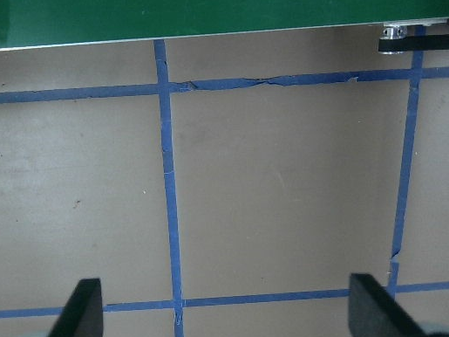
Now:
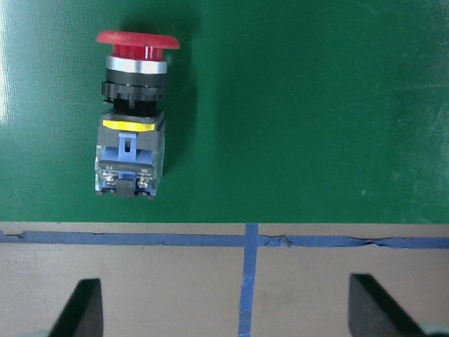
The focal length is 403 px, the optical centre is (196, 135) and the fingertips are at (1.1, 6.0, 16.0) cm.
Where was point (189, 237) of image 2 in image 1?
[112, 89]
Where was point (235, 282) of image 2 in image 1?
[155, 125]
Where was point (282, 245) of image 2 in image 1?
[189, 90]
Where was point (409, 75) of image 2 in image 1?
out of view
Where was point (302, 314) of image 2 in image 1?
[215, 150]
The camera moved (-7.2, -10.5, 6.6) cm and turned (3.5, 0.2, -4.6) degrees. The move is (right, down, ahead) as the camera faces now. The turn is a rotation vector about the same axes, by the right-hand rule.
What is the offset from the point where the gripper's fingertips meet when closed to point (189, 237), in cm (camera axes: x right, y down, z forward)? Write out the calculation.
Match in image 1: (112, 89)
Lens distortion: small
Without the rotation = (112, 89) rotated by (-3.5, -0.2, 4.6) degrees = (114, 107)
Disparity in y = 107 - 237 = -130 px
Pixels from centre = 107 - 135 = -28 px
Depth = (focal length * move down - pixels from centre * move ahead) / disparity = (403 * (-10.5) - (-28) * 6.6) / (-130) = (-4231.5 - (-184.8)) / (-130) = -4046.7 / (-130) = 31.1 cm
Right of the camera = (x - centre x) * depth / focal length = (189 - 196) * 31.1 / 403 = -0.5 cm
Down from the camera = (y - centre y) * depth / focal length = (237 - 135) * 31.1 / 403 = 7.9 cm
Offset = (right, down, depth) - fingertips = (-0.5, 7.9, 31.1) - (1.1, 6.0, 16.0) = (-1.6, 1.9, 15.1) cm
Is that point where the fingertips would close? no
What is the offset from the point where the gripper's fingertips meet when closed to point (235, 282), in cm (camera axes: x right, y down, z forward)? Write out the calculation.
Match in image 1: (155, 125)
Lens distortion: small
Without the rotation = (155, 125) rotated by (-3.5, -0.2, 4.6) degrees = (154, 146)
Disparity in y = 146 - 282 = -136 px
Pixels from centre = 146 - 135 = 11 px
Depth = (focal length * move down - pixels from centre * move ahead) / disparity = (403 * (-10.5) - 11 * 6.6) / (-136) = (-4231.5 - 72.6) / (-136) = -4304.1 / (-136) = 31.6 cm
Right of the camera = (x - centre x) * depth / focal length = (235 - 196) * 31.6 / 403 = 3.1 cm
Down from the camera = (y - centre y) * depth / focal length = (282 - 135) * 31.6 / 403 = 11.5 cm
Offset = (right, down, depth) - fingertips = (3.1, 11.5, 31.6) - (1.1, 6.0, 16.0) = (2.0, 5.5, 15.6) cm
Is that point where the fingertips would close? no
